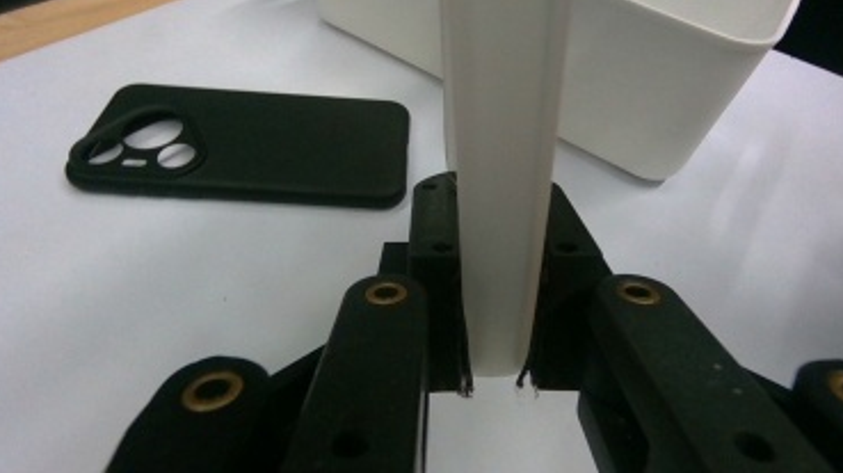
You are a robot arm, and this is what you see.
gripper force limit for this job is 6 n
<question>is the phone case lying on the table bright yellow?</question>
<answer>no, the phone case is black or very dark.</answer>
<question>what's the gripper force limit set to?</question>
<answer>6 n</answer>
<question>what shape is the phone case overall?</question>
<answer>it's a rectangle with rounded corners.</answer>
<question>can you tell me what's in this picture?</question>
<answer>a dark gripper is holding a long white piece upright over a white surface, with a phone case and a white container nearby.</answer>
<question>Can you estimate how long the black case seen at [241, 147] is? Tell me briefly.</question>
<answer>I make the black case seen at [241, 147] about 16.0 centimetres.</answer>
